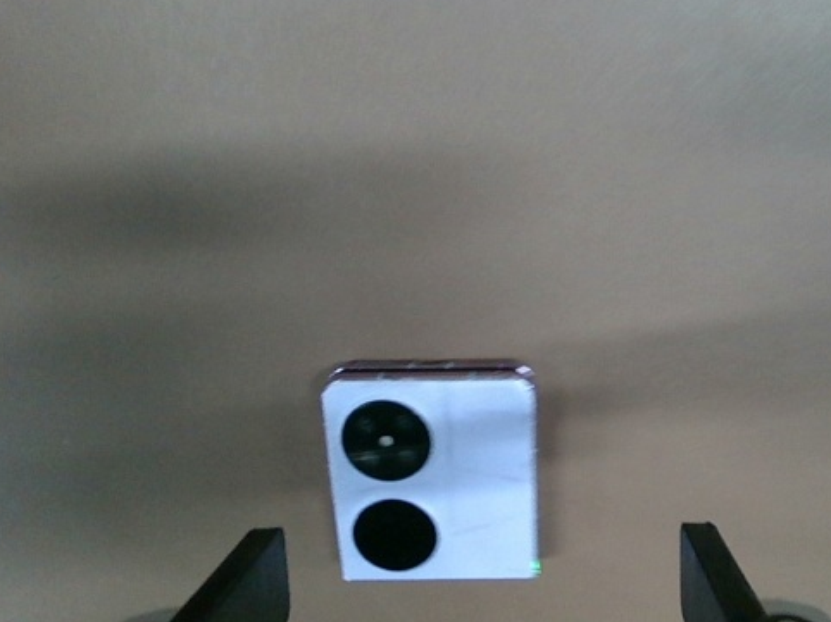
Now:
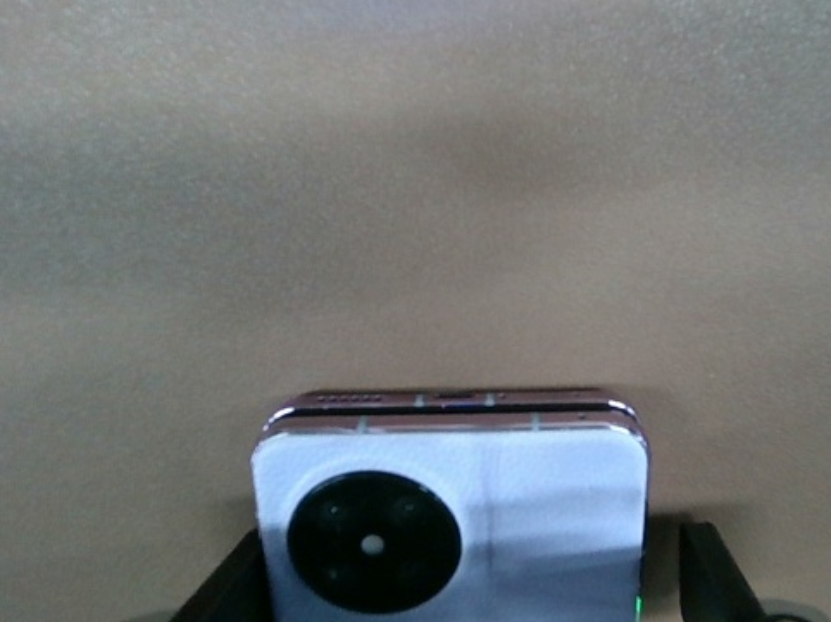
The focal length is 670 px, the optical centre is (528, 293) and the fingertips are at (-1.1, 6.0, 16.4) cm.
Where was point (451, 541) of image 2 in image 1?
[427, 439]
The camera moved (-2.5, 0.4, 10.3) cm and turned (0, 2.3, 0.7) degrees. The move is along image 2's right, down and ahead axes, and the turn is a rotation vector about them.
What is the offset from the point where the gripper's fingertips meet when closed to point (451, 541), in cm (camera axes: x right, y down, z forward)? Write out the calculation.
In image 1: (427, 439)
Lens distortion: small
Corrected for the turn = (427, 439) rotated by (0, -2.3, -0.7) degrees = (401, 441)
Parallax in y = 441 - 541 = -100 px
Pixels from centre = 441 - 293 = 148 px
Depth = (focal length * move down - pixels from centre * move ahead) / parallax = (670 * 0.4 - 148 * 10.3) / (-100) = (268 - 1524.4) / (-100) = -1256.4 / (-100) = 12.6 cm
Right of the camera = (x - centre x) * depth / focal length = (451 - 528) * 12.6 / 670 = -1.4 cm
Down from the camera = (y - centre y) * depth / focal length = (541 - 293) * 12.6 / 670 = 4.7 cm
From the fingertips = (right, down, depth) - fingertips = (-1.4, 4.7, 12.6) - (-1.1, 6.0, 16.4) = (-0.3, -1.3, -3.8) cm
Between the fingers? maybe
